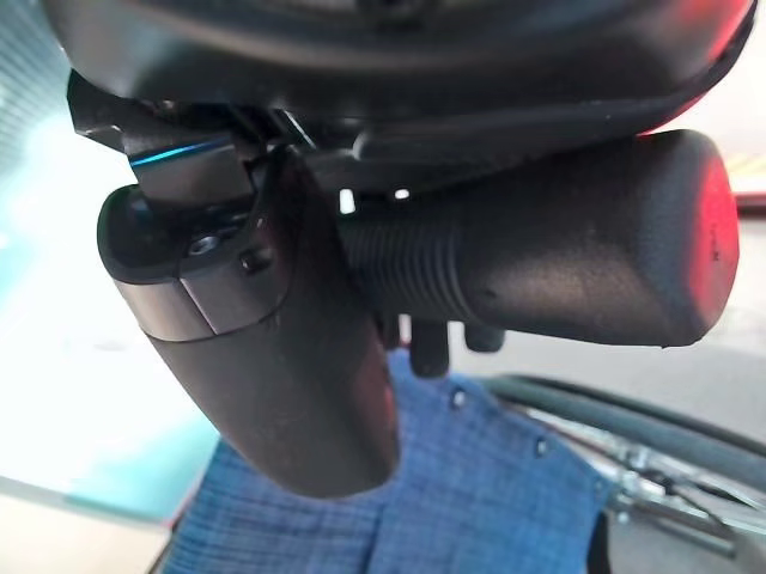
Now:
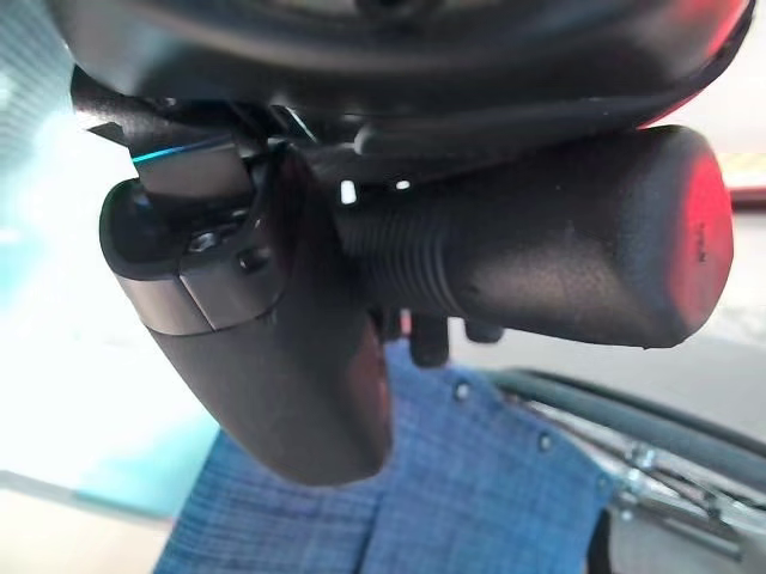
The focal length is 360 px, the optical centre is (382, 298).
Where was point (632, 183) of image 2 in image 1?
[646, 185]
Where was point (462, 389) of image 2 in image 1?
[459, 396]
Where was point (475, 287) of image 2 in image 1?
[491, 291]
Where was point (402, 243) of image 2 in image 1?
[416, 248]
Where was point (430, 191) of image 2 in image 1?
moved
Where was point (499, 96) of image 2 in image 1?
on the gripper
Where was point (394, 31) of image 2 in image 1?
on the gripper
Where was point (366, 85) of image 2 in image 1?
on the gripper
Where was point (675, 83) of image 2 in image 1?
on the gripper
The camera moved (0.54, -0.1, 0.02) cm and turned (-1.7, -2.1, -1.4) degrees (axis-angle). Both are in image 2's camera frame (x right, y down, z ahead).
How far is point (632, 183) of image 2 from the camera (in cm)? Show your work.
Same point in image 1: (646, 185)
Lens distortion: small
With the camera's turn undone = (646, 185) rotated by (1.7, 2.1, 1.4) degrees = (673, 177)
Shift in x = 673 - 632 = 41 px
Pixels from centre = 673 - 382 = 291 px
Depth = (focal length * move right - pixels from centre * move ahead) / shift = (360 * 0.54 - 291 * 0.02) / 41 = (194.4 - 5.82) / 41 = 188.58 / 41 = 4.6 cm
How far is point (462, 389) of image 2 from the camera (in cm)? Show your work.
Same point in image 1: (459, 396)
Lens distortion: small
With the camera's turn undone = (459, 396) rotated by (1.7, 2.1, 1.4) degrees = (470, 387)
Shift in x = 470 - 462 = 8 px, too small to triangulate
Estimated depth: about 26.4 cm
